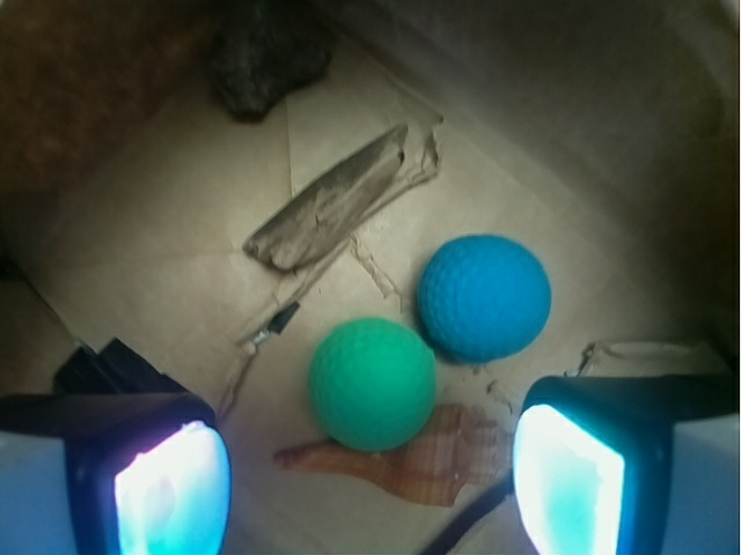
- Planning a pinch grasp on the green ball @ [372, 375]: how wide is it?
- approx. 3.7 centimetres
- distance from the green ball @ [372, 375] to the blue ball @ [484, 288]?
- approx. 4.0 centimetres
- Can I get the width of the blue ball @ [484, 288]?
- approx. 3.8 centimetres
